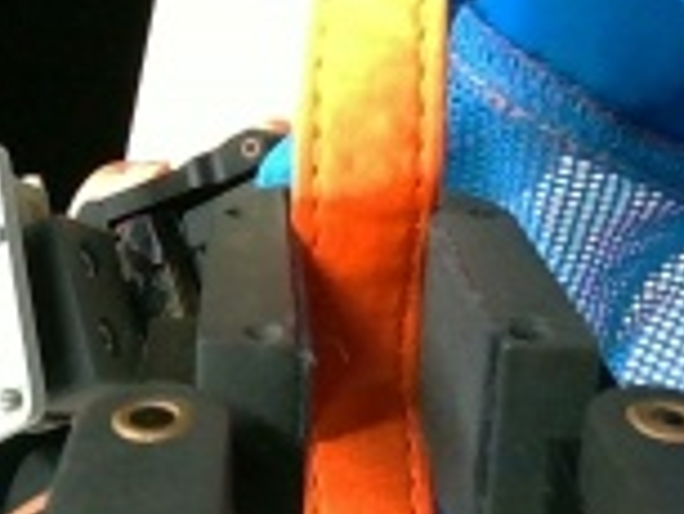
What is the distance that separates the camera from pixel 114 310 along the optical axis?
0.239 metres

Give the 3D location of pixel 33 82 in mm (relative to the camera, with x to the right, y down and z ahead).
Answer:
(-403, -227, 1232)

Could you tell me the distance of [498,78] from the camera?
6.95 inches

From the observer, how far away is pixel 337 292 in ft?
0.361

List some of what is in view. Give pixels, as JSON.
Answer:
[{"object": "orange edge band", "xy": [373, 319]}]

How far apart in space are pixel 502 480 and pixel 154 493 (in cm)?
3.0

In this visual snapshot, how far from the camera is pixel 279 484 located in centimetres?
8.0

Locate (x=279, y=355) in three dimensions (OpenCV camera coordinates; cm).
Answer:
(-0.5, 0.8, 7.7)

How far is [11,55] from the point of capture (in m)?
1.199

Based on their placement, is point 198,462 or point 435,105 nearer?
point 198,462

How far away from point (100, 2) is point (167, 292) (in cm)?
108.0

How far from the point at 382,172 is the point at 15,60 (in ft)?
3.944

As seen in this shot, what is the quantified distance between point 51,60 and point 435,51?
121.1 centimetres

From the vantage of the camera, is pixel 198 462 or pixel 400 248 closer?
pixel 198 462

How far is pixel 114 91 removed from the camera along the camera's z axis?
4.264 ft

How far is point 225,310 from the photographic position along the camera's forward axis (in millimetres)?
82

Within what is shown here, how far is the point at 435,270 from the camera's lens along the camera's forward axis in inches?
3.82

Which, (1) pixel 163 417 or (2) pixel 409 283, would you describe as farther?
(2) pixel 409 283
